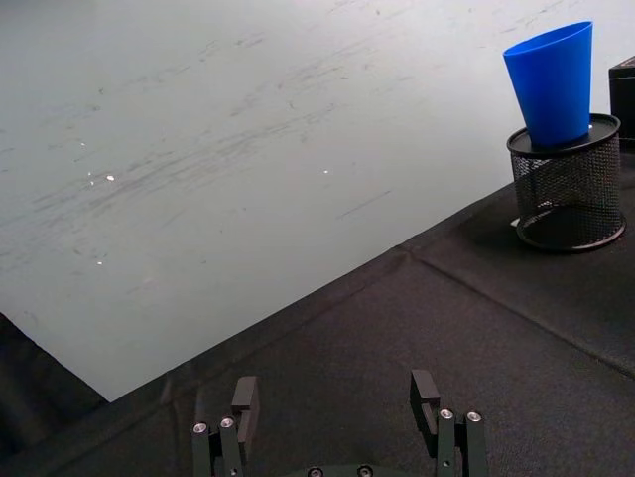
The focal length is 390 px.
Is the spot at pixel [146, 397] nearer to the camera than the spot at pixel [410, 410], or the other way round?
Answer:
spot at pixel [410, 410]
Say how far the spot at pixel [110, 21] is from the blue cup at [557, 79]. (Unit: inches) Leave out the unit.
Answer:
22
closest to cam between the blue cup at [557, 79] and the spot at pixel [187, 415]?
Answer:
blue cup at [557, 79]
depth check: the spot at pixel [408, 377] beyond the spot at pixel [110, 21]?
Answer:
no
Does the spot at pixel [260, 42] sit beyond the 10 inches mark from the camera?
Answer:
yes
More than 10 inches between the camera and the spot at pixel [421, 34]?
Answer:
yes
